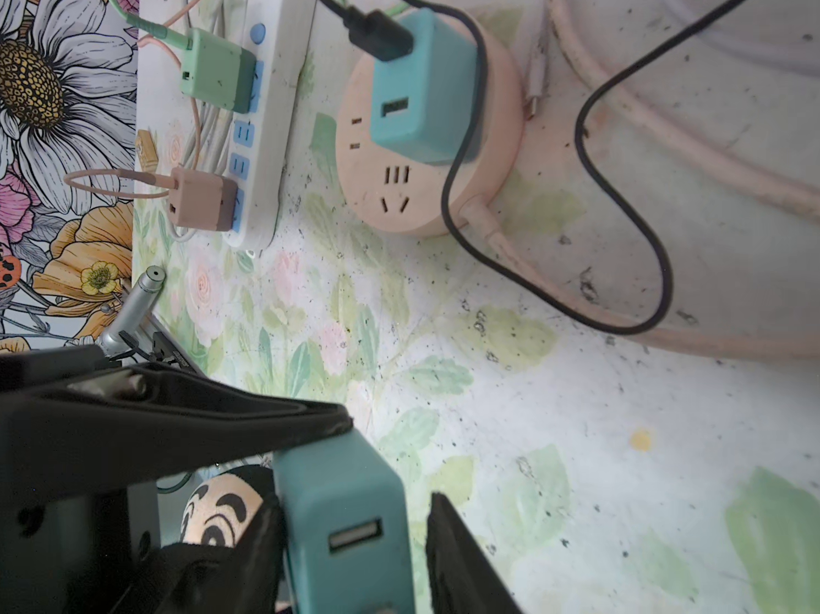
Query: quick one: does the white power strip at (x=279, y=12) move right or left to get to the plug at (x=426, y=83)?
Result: right
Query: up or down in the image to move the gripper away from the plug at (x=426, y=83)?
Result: down
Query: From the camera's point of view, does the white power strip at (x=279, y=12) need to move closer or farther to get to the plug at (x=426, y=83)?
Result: closer
